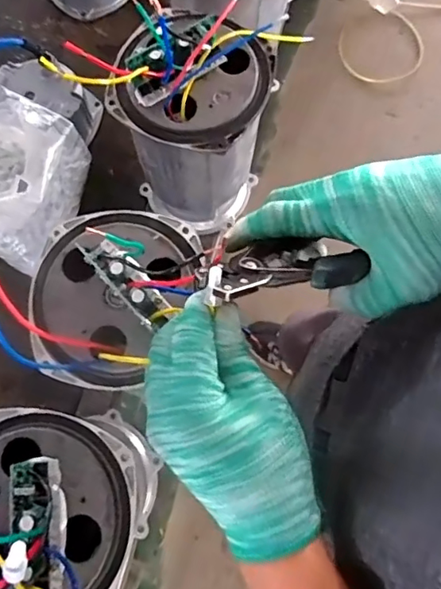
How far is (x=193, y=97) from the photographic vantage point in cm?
42.5

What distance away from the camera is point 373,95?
164.6 cm

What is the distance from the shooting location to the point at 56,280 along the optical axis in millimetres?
387

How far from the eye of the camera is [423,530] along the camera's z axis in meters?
0.265

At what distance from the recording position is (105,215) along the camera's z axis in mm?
400

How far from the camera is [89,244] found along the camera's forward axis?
1.283 feet

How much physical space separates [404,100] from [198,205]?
52.91 inches

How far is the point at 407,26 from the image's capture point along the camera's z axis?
169.0 cm

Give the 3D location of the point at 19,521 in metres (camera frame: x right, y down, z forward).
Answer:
(-0.122, 0.133, 0.321)

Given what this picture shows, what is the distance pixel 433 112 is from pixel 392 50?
0.235 metres

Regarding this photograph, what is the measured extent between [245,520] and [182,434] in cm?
5.8

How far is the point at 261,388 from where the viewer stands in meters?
0.315

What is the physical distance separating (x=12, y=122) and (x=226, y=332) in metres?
0.397

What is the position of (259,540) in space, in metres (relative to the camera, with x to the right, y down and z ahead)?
(0.019, 0.129, 0.303)

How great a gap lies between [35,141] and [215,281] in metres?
0.366

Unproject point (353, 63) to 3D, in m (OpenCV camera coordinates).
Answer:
(0.411, -0.732, 1.635)

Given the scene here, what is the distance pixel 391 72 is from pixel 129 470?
64.06 inches

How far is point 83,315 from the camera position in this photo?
38.5 cm
